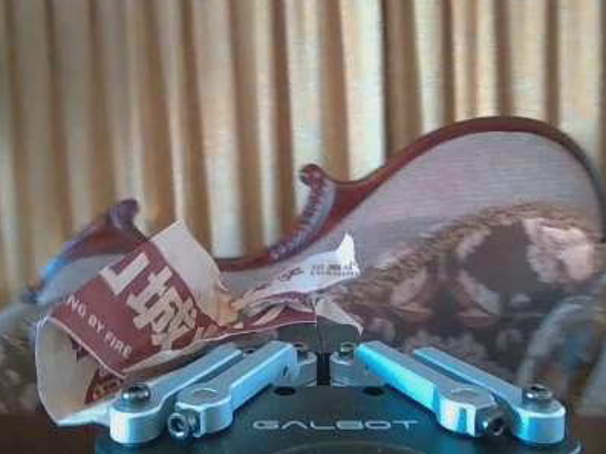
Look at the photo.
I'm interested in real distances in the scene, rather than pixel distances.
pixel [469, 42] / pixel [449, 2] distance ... 16 cm
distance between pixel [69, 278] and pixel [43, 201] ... 80 cm
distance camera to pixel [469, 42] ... 218 cm
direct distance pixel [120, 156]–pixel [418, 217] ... 126 cm
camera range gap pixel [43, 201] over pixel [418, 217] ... 74 cm
